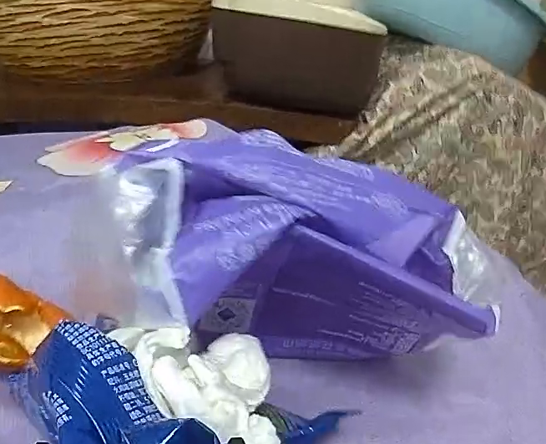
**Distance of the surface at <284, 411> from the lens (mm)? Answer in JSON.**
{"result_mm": 200}

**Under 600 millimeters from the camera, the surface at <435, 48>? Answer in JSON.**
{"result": false}

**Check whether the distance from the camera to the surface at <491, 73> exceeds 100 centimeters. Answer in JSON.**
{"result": false}

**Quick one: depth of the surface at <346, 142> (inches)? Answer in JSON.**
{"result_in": 26.7}

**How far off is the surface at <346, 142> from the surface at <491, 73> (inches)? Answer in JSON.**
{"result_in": 9.9}

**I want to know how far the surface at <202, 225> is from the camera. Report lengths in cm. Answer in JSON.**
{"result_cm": 16.3}

